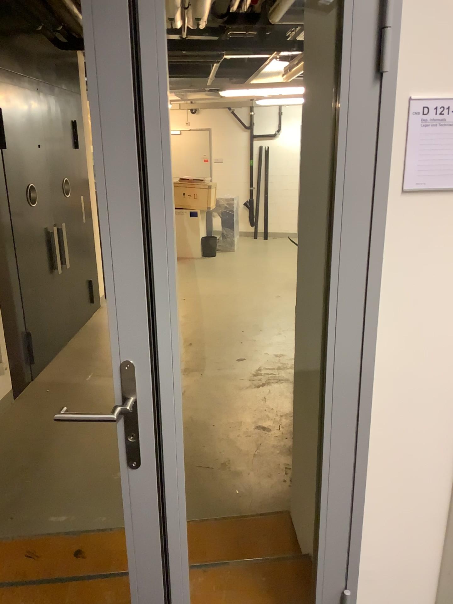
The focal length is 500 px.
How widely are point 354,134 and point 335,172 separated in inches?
3.8

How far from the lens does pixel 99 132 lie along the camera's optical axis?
1017mm

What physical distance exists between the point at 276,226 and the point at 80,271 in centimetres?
139

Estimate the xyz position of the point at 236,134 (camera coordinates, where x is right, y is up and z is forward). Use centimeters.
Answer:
(7, 105, 326)

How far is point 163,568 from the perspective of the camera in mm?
1326

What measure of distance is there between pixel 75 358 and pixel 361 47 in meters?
3.05

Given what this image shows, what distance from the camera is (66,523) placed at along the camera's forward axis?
2.62 m

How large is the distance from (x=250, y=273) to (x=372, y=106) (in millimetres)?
2351

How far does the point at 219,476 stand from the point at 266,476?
11.2 inches

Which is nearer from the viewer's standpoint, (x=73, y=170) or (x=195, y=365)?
(x=73, y=170)

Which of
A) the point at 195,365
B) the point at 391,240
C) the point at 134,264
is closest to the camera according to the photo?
the point at 134,264

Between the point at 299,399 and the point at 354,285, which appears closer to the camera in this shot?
the point at 354,285

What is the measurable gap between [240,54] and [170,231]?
232 centimetres

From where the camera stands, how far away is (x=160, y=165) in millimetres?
1157

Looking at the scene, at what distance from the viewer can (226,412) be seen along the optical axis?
3795mm

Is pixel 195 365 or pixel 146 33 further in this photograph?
pixel 195 365

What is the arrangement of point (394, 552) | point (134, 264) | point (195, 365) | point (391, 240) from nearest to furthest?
point (134, 264)
point (391, 240)
point (394, 552)
point (195, 365)

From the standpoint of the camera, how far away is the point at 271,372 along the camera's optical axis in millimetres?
4219

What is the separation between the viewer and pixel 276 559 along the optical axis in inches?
83.7

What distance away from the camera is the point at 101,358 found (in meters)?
3.66

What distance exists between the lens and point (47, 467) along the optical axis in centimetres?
314

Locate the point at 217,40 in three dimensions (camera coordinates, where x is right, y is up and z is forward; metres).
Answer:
(-0.05, 1.55, 3.05)

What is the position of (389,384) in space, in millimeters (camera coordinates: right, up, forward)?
(454, -247, 1390)
